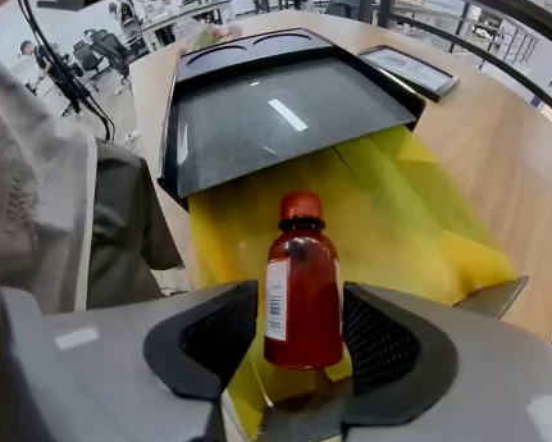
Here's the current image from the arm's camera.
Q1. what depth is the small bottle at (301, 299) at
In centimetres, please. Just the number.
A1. 9.3

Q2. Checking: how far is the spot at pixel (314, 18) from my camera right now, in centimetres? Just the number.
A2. 50.6

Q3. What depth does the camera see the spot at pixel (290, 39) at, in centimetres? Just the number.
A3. 19.5

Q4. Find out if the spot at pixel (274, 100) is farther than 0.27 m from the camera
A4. No

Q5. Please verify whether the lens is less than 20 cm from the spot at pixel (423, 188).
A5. Yes

